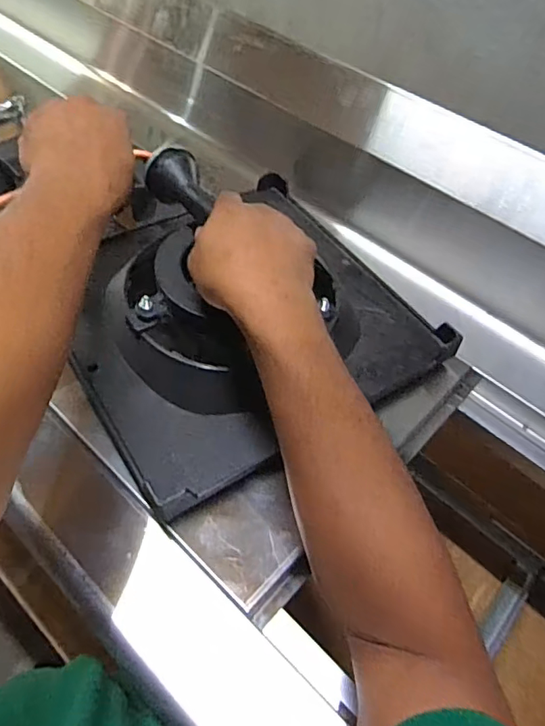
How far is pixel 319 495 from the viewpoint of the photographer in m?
0.327

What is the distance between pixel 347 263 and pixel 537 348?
0.206m

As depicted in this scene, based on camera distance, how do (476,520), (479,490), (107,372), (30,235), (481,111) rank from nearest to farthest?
1. (30,235)
2. (107,372)
3. (476,520)
4. (479,490)
5. (481,111)

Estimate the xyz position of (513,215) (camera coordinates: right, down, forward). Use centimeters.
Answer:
(21.1, -12.9, 46.4)

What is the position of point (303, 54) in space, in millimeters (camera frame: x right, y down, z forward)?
(33, -327, 562)

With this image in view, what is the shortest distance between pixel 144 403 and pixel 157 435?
0.103 feet

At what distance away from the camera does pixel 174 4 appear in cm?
64.1

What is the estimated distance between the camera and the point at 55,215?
1.056ft

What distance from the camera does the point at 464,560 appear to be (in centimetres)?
70.7

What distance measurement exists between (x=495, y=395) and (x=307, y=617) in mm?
279

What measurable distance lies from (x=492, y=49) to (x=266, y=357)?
105.1 cm

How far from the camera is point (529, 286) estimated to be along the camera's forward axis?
698 millimetres

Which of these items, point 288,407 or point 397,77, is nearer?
point 288,407

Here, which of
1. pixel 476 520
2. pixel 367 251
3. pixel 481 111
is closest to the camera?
pixel 367 251

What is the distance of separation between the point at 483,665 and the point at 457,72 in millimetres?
1181

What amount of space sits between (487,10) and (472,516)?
0.957 meters

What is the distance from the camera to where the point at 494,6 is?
1.021 m

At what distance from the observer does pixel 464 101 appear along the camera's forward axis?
1146 mm

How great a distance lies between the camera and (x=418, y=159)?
0.515 meters

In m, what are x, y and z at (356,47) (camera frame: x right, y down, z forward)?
(0.197, -0.744, 1.253)

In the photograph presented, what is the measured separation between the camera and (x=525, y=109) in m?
1.082

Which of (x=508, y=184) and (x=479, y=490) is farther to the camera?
(x=479, y=490)

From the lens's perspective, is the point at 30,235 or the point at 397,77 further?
the point at 397,77
